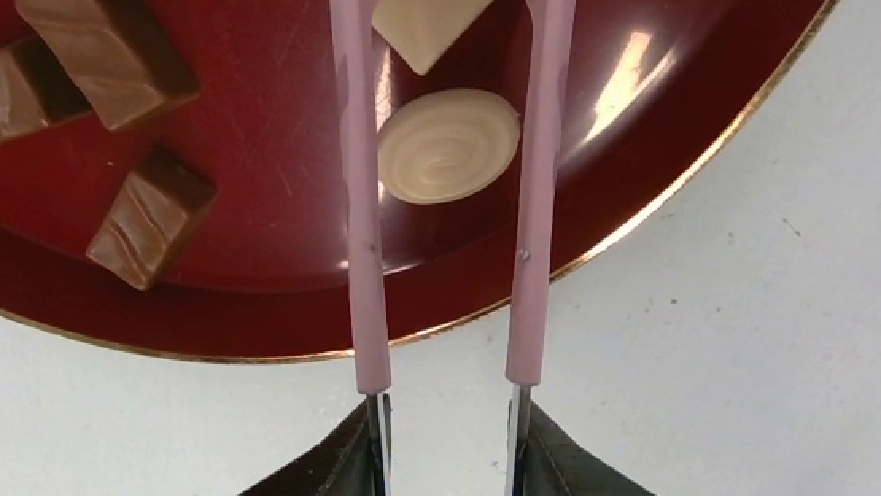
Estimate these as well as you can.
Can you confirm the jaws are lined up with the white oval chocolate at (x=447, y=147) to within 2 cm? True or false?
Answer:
false
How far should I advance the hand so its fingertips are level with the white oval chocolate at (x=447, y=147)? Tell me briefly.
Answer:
Approximately 5.1 cm.
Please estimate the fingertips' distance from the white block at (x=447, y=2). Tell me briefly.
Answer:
Around 9.1 cm to the white block at (x=447, y=2).
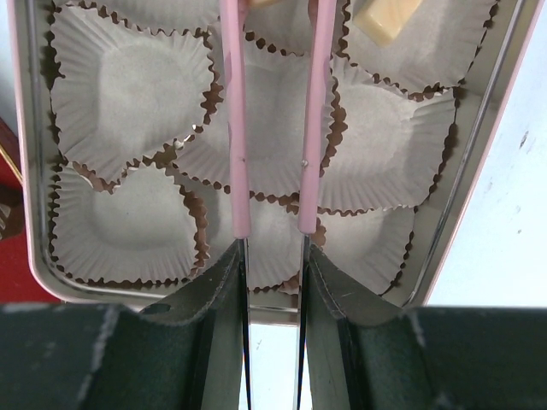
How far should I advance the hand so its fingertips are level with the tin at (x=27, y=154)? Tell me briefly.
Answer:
Approximately 1.4 cm.
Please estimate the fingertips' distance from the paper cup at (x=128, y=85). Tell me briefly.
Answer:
Around 10.6 cm to the paper cup at (x=128, y=85).
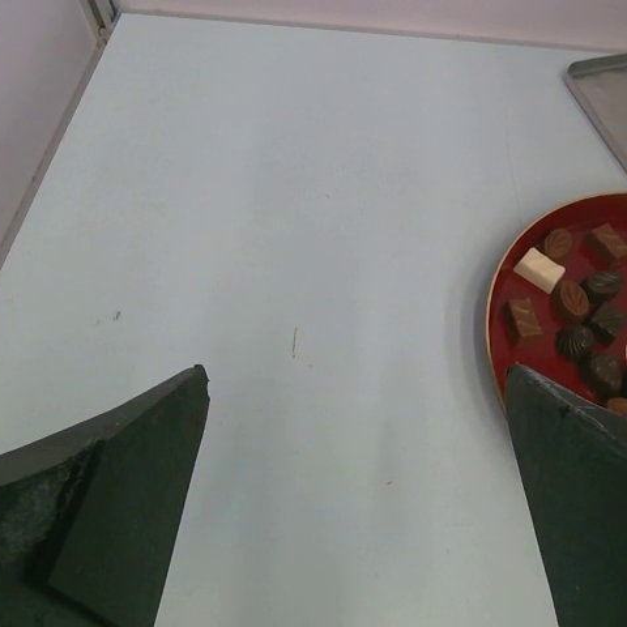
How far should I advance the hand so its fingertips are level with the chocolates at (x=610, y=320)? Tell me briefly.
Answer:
Approximately 16.4 cm.
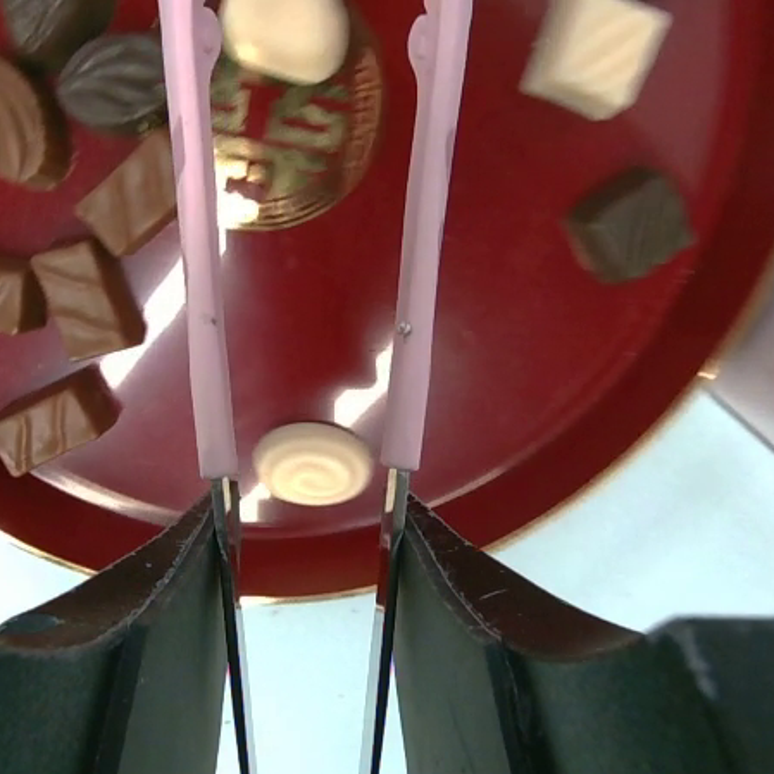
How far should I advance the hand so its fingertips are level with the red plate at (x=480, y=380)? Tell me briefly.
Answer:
Approximately 6.8 cm.
